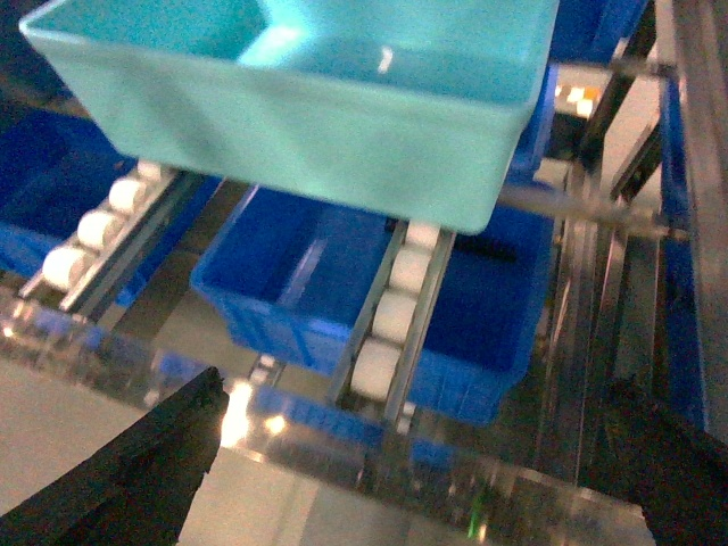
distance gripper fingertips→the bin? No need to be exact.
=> 205 millimetres
